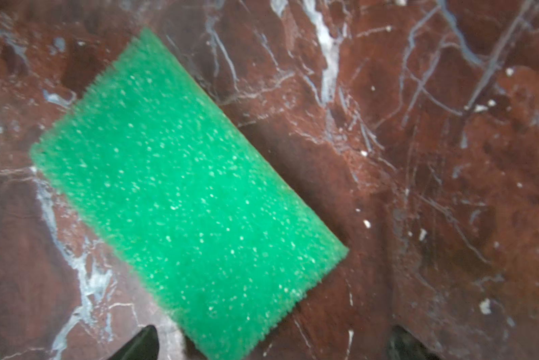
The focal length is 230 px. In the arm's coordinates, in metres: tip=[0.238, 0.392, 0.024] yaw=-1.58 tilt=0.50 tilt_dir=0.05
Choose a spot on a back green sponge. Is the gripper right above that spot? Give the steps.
Back green sponge: at (160, 173)
Where the gripper would land: (267, 336)
Gap right in the image ≈ -0.044 m
Gap up in the image ≈ 0.064 m
Image right, in the arm's axes = (cos(yaw), sin(yaw)) = (cos(-1.58), sin(-1.58)) = (-0.009, -1.000)
Image up, in the arm's axes = (-sin(yaw), cos(yaw)) = (1.000, -0.009)
Move = gap right × image right + gap up × image up = -0.044 × (-0.009, -1.000) + 0.064 × (1.000, -0.009) = (0.064, 0.043) m
Goal = tip + move = (0.238, 0.392) + (0.064, 0.043) = (0.302, 0.435) m
Distance to move = √(0.064² + 0.043²) = 0.077 m
Lined up (within 0.02 m)? 0.077 ≥ 0.02, so no
